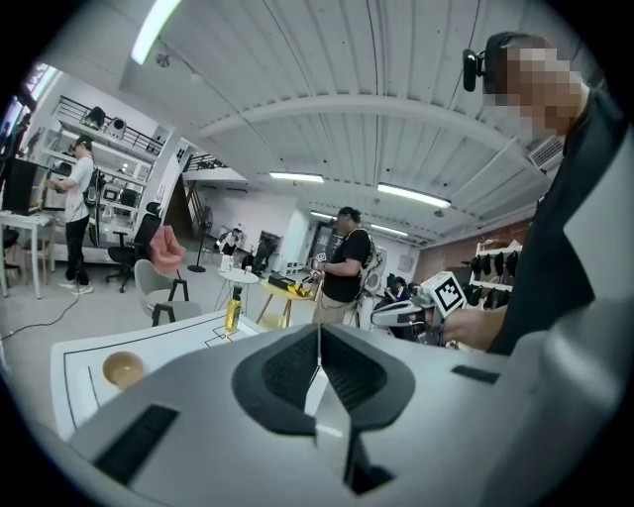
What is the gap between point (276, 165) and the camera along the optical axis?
327.2 centimetres

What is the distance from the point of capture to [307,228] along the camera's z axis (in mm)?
5367

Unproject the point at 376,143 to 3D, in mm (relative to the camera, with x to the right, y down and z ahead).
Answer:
(837, -1529, 1770)

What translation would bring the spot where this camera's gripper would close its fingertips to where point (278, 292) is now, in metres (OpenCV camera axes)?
(-0.397, 0.366, 1.326)

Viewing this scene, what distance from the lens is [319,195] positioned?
14.458 ft

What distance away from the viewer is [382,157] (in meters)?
2.039

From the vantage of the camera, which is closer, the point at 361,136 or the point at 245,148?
the point at 361,136

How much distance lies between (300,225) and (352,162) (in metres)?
2.995

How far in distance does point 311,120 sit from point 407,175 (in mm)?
1796

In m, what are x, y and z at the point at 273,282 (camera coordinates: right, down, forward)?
(-0.480, 0.351, 1.578)

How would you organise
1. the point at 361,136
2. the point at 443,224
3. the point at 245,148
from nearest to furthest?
the point at 361,136
the point at 245,148
the point at 443,224

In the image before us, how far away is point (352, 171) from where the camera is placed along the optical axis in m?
2.700

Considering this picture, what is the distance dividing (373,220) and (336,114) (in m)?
3.622

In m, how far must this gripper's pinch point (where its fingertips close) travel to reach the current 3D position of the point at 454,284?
0.273

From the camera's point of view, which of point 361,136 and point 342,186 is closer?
point 361,136

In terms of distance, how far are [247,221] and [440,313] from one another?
5348 mm

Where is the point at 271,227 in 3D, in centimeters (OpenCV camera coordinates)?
(-147.2, -75.5, 464.7)

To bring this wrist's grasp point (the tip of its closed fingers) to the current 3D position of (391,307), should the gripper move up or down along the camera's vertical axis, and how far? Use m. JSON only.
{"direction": "down", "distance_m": 0.070}

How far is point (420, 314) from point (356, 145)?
8.136 ft

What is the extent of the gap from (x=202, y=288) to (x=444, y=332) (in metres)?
3.004

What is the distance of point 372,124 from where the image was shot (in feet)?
4.855

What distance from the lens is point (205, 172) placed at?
14.938ft

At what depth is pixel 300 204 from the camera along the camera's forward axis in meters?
4.824

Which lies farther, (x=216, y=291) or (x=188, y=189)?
(x=188, y=189)

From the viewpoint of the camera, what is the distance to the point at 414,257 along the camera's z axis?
4.671m

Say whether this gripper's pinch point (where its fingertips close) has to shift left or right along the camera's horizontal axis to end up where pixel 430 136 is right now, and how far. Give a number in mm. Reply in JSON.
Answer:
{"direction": "right", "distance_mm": 1345}

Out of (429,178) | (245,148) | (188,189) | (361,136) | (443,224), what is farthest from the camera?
(188,189)
